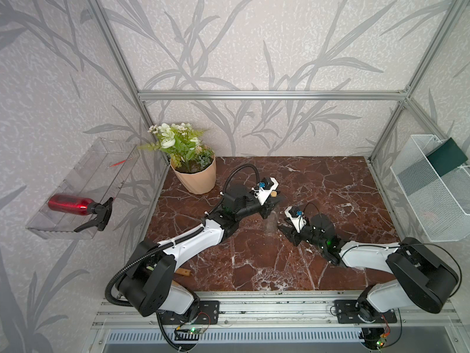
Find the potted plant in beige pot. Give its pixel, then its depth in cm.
(194, 163), 103.7 cm
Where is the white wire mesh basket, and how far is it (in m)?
(455, 208), 0.610 m
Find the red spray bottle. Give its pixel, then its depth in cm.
(72, 204), 55.1 cm
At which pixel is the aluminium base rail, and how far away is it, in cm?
(227, 310), 76.6 cm
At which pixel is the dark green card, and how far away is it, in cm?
(445, 158), 73.4 cm
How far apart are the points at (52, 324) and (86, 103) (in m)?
0.655
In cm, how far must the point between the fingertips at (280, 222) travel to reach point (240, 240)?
19.9
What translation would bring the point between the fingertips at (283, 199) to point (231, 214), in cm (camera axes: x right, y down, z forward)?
-17.2, 3.2, -12.4
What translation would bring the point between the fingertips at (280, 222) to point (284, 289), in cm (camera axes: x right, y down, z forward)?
1.0, 23.5, -5.8
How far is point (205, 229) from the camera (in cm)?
57.1
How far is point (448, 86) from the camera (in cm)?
78.2
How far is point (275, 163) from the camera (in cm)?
121.8
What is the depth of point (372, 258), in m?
0.540
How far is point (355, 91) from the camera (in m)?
0.972
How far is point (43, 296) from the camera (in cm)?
57.1
